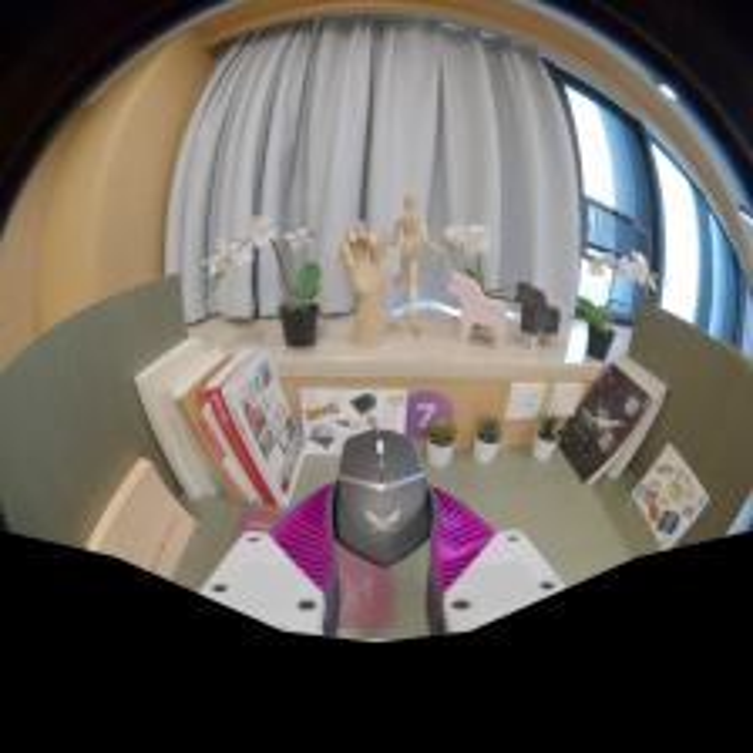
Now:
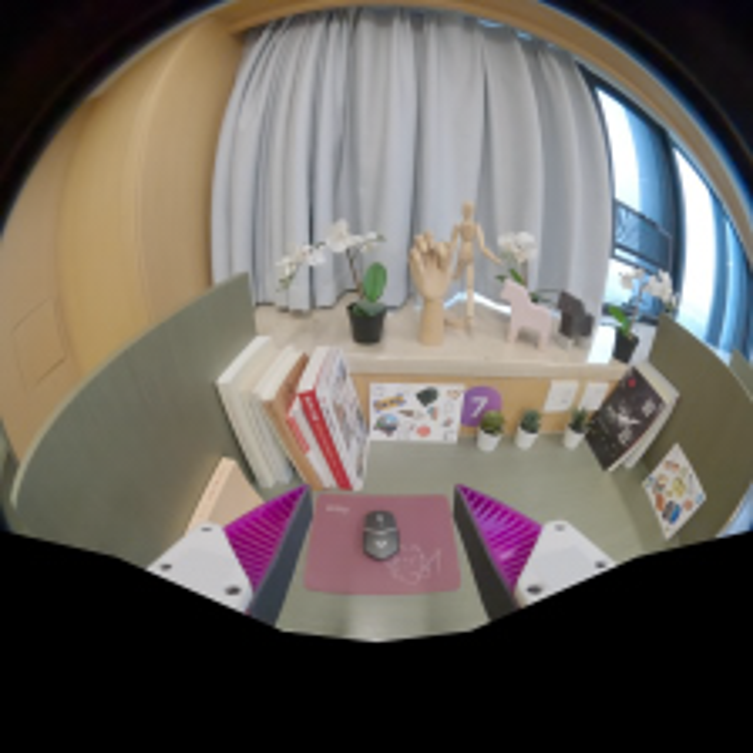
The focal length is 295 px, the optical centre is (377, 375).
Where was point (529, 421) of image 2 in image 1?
[487, 430]
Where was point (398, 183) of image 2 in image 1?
[343, 185]
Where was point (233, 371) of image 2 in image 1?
[152, 369]
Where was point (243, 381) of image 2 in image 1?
[162, 380]
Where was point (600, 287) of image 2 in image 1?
[570, 289]
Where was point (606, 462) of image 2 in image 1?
[586, 473]
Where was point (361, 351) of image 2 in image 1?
[291, 354]
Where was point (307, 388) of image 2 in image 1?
[214, 385]
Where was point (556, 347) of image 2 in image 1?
[517, 347]
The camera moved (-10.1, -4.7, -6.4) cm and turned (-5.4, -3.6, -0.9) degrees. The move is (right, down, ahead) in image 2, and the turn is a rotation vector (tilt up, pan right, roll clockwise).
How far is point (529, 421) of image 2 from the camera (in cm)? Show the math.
Same point in image 1: (487, 430)
Lens distortion: too large to triangulate
Depth by eye ~ 64.0 cm
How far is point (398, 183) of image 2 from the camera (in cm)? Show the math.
Same point in image 1: (343, 185)
Lens distortion: too large to triangulate
Depth by eye ~ 70.0 cm
